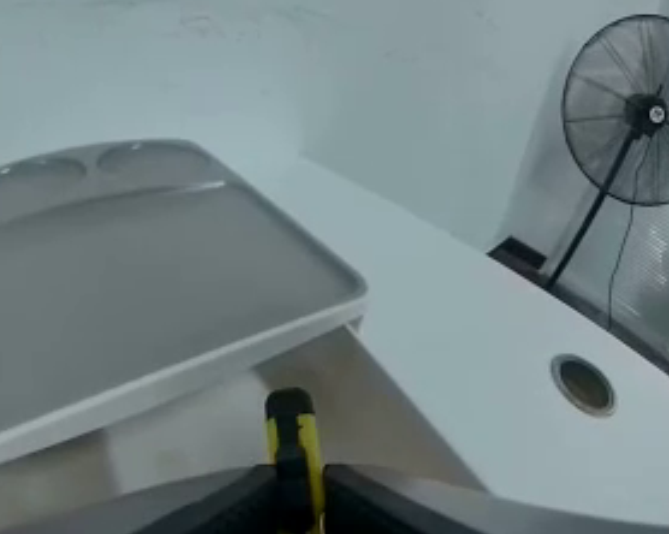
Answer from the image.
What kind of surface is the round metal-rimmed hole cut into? a plain white tabletop
Identify the one closer to the camera: the point near (294, 499) or the spot at (393, 325). The point near (294, 499)
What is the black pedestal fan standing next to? the wall
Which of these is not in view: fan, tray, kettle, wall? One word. kettle
